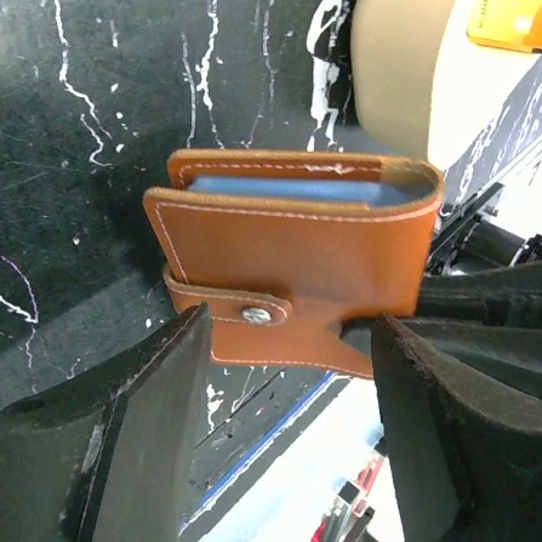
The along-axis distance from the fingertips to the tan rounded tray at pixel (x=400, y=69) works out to 3.3 inches.
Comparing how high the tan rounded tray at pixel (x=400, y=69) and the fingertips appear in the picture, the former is higher.
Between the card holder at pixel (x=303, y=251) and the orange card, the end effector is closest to the card holder.
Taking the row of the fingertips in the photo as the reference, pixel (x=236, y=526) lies below it.
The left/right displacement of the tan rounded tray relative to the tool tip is 1.6 inches to the right.
